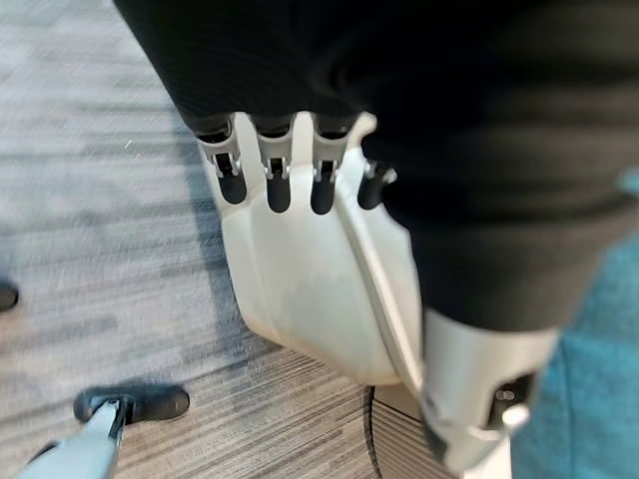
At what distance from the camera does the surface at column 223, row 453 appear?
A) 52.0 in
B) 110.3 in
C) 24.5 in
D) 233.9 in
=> C
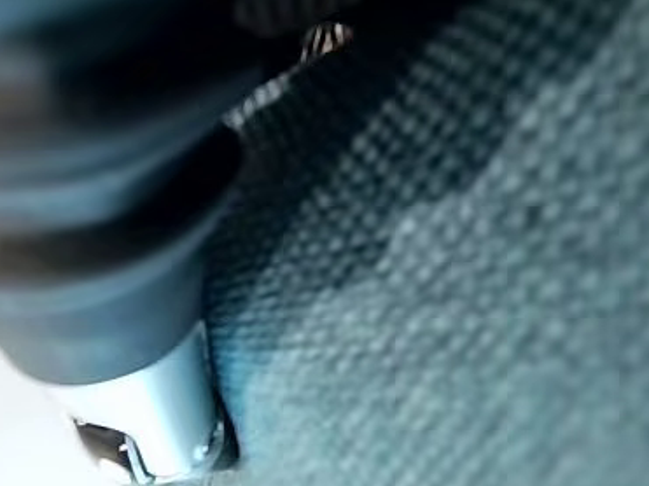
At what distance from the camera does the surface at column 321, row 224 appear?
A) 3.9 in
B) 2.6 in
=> B
